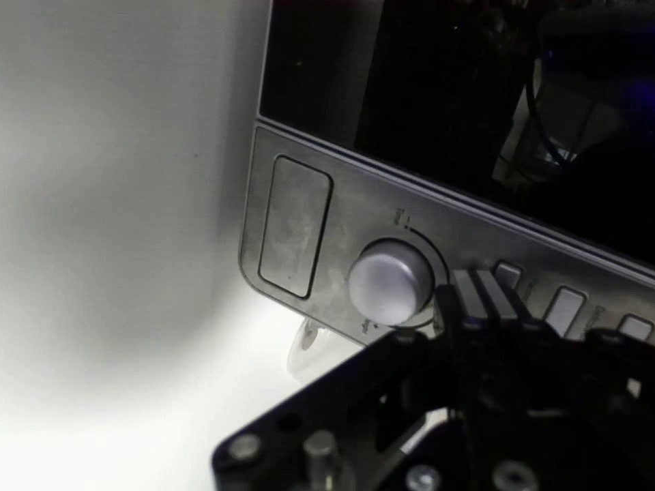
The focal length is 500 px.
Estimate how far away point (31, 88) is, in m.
0.127
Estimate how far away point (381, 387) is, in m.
0.103
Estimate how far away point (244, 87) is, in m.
0.201
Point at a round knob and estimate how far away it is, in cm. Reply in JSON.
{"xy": [390, 283], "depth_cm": 18.5}
